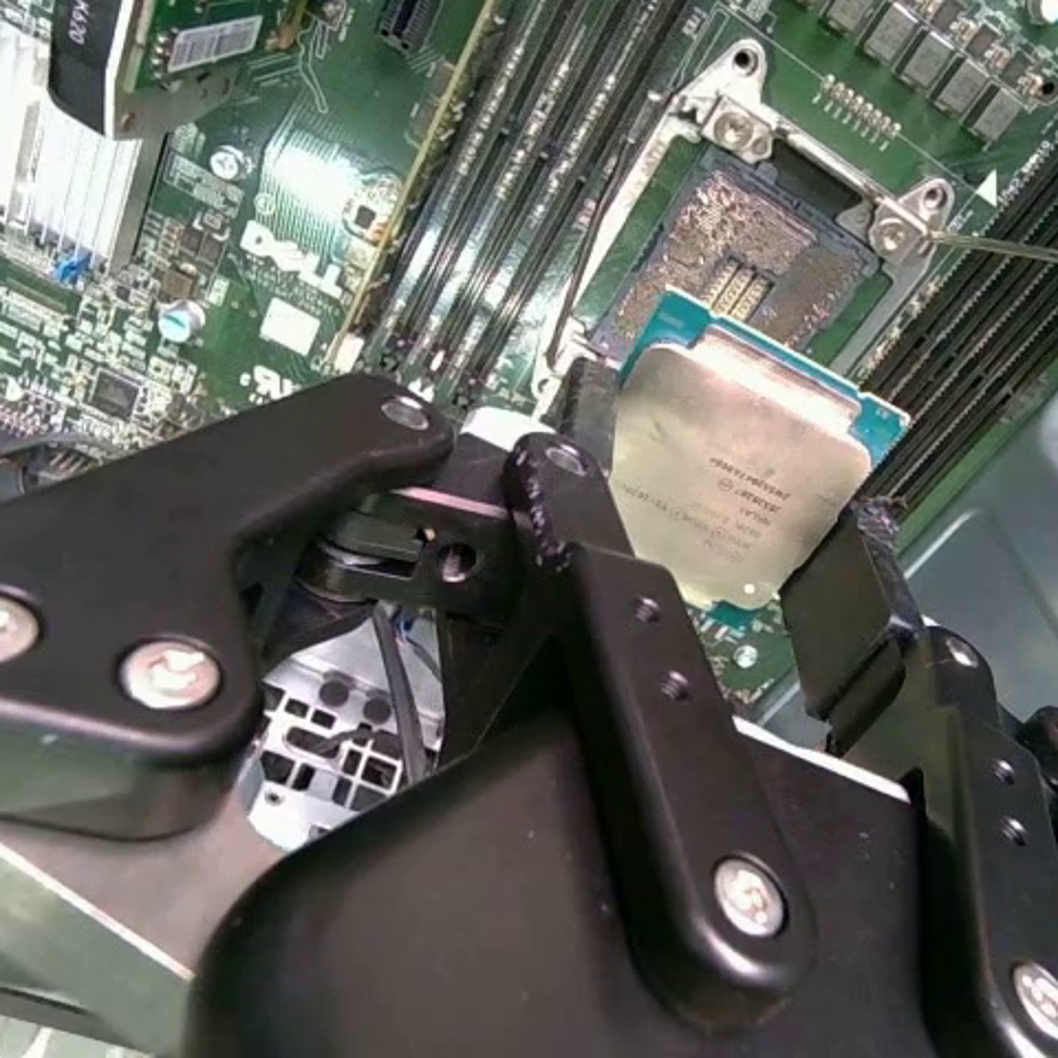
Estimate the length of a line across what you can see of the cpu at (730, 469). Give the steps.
Actual size ≈ 4.3 cm
Edges: (615, 405), (831, 525)
Size in the image = √((831 − 615)² + (525 − 405)²) = 247 px
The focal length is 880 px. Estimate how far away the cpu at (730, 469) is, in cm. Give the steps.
Depth = focal length × actual size / size in the image = 880 × 4.3 / 247 = 15.3 cm
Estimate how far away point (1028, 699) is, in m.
0.201
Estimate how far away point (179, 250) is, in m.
0.219
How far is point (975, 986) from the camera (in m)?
0.067
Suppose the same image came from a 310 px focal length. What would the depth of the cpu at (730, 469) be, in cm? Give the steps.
Depth = focal length × actual size / size in the image = 310 × 4.3 / 247 = 5.4 cm
